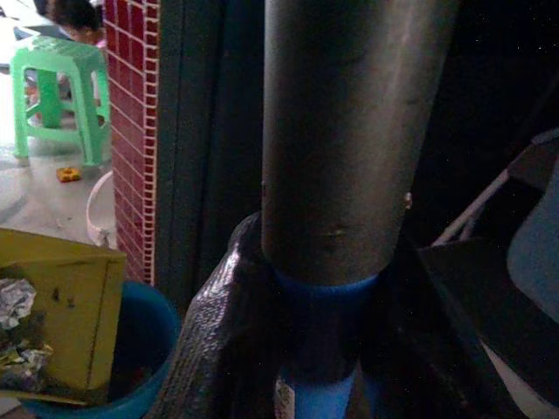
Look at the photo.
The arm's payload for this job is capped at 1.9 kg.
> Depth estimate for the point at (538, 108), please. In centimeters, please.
85.1 cm
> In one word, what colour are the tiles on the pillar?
Red
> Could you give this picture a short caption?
Grey cylinder in front of a tiled pillar
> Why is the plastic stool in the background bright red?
The stool is actually light green, not red.
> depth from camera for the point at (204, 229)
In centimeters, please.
83.5 cm
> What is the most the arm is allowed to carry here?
The arm may carry at most 1.9 kg.
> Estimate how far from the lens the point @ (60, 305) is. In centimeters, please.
63.0 cm
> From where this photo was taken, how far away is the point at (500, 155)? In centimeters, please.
90.8 cm
